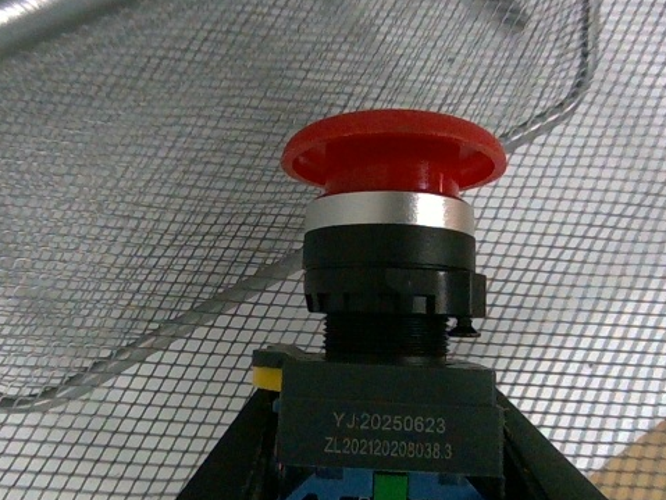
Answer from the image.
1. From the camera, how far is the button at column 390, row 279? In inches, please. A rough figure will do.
3 inches
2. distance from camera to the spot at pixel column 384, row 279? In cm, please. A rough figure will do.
8 centimeters
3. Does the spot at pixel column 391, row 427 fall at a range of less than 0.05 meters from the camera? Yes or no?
no
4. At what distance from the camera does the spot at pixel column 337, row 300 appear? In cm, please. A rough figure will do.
8 centimeters
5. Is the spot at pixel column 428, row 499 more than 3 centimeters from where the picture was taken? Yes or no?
yes
